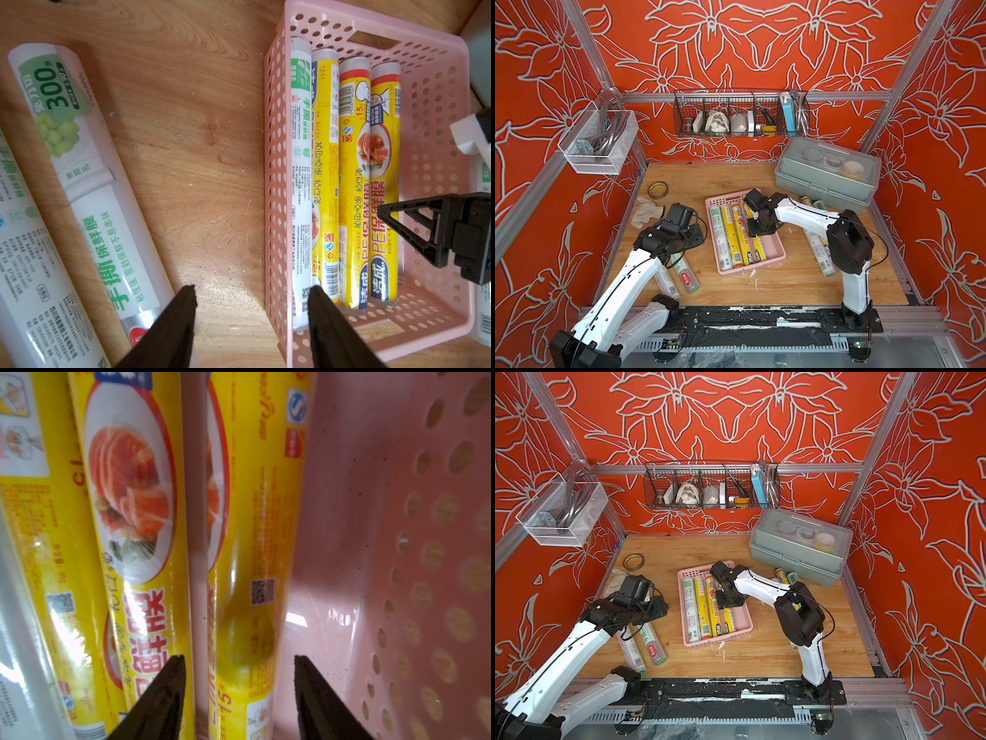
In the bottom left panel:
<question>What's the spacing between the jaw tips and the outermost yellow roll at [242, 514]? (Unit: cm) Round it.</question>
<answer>7 cm away.</answer>
